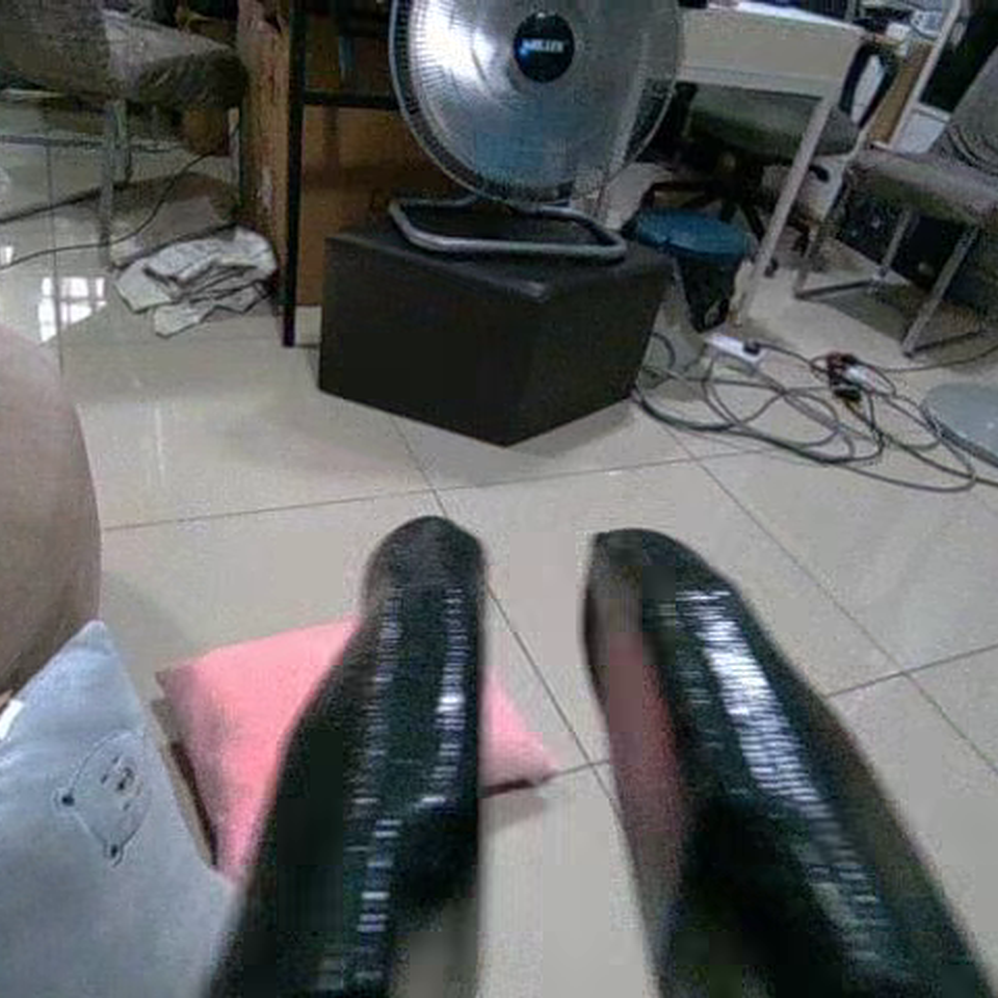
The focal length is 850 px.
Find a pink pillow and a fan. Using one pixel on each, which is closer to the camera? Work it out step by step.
Pink pillow: at (238, 697), depth ≈ 84.0 cm
Fan: at (533, 98), depth ≈ 125.6 cm
Depths: 84.0 < 125.6
Answer: pink pillow
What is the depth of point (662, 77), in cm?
126.3
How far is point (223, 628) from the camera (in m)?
1.02
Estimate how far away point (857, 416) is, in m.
1.69
